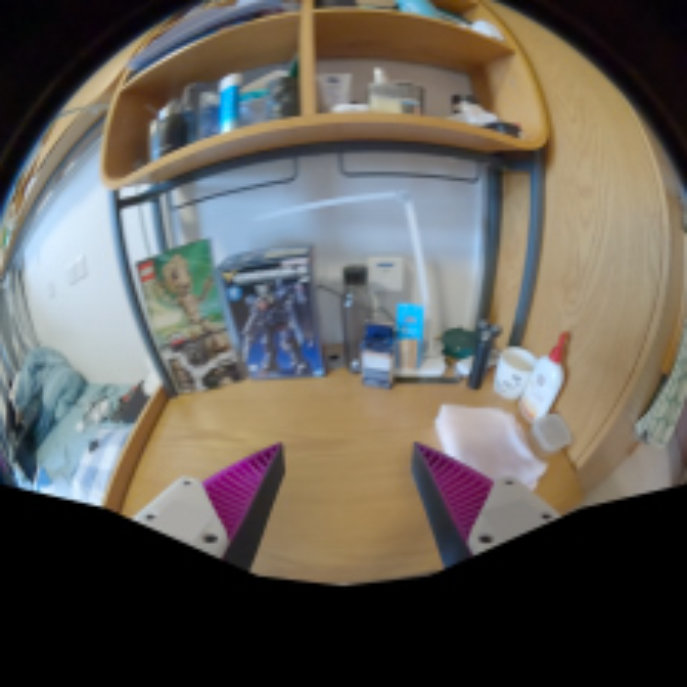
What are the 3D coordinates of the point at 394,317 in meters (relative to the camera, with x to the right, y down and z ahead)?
(0.138, -0.070, 0.733)

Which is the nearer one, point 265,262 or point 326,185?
point 265,262

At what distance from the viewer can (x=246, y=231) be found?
62.2 cm

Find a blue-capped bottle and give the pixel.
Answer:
[228, 102]

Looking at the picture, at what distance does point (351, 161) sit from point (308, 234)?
21.9 centimetres

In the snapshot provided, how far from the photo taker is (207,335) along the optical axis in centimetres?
57.8

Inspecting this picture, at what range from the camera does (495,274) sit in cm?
64.9

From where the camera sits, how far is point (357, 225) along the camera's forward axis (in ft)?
2.066

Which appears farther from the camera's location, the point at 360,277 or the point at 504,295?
the point at 504,295

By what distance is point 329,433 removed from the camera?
1.653 ft

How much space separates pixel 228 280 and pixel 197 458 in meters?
0.370

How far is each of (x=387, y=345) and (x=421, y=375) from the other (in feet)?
0.442

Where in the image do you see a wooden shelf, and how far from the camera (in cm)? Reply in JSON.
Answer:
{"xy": [323, 130], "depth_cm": 32.3}

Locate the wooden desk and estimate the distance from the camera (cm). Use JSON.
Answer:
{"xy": [332, 430], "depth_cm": 51.0}

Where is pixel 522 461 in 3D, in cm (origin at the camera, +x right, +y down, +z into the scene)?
(30.3, 20.1, 34.4)

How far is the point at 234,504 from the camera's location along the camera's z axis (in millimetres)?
85

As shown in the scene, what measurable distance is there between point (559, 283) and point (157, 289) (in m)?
0.859

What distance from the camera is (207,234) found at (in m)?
0.615

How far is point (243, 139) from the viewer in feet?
0.990
